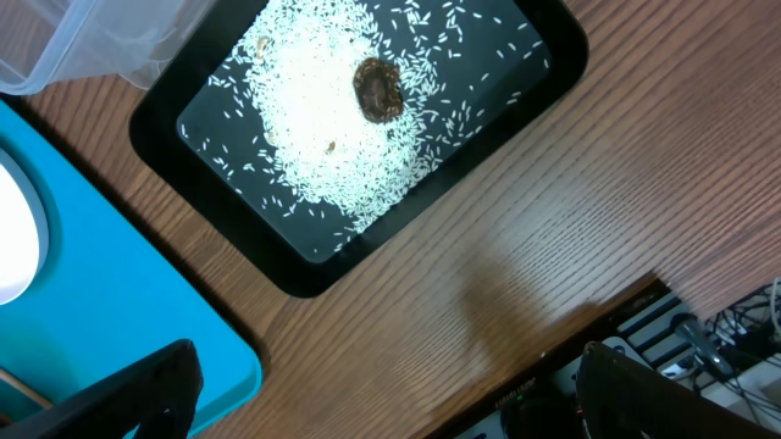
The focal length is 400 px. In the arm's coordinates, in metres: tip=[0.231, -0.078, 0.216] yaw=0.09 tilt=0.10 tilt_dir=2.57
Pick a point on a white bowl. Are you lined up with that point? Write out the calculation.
White bowl: at (22, 215)
Going straight down, the gripper lands at: (413, 159)
Error right in the picture ~ -0.346 m
Error up in the picture ~ -0.057 m
Picture right, in the arm's axes = (cos(yaw), sin(yaw)) = (cos(0.09), sin(0.09)) = (0.996, 0.090)
Picture up, in the arm's axes = (-sin(yaw), cos(yaw)) = (-0.090, 0.996)
Move = error right * picture right + error up * picture up = -0.346 * (0.996, 0.090) + (-0.057) * (-0.090, 0.996) = (-0.339, -0.088) m
Goal = tip + move = (0.231, -0.078) + (-0.339, -0.088) = (-0.108, -0.166) m
Length of the move = sqrt((-0.339)**2 + (-0.088)**2) = 0.350 m
Lined up (within 0.02 m)? 0.350 >= 0.02, so no
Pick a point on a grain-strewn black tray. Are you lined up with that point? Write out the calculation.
Grain-strewn black tray: at (297, 245)
Going straight down, the gripper lands at: (413, 159)
Error right in the picture ~ -0.097 m
Error up in the picture ~ -0.078 m
Picture right, in the arm's axes = (cos(yaw), sin(yaw)) = (cos(0.09), sin(0.09)) = (0.996, 0.090)
Picture up, in the arm's axes = (-sin(yaw), cos(yaw)) = (-0.090, 0.996)
Move = error right * picture right + error up * picture up = -0.097 * (0.996, 0.090) + (-0.078) * (-0.090, 0.996) = (-0.090, -0.086) m
Goal = tip + move = (0.231, -0.078) + (-0.090, -0.086) = (0.141, -0.164) m
Length of the move = sqrt((-0.090)**2 + (-0.086)**2) = 0.124 m
Lined up (within 0.02 m)? 0.124 >= 0.02, so no
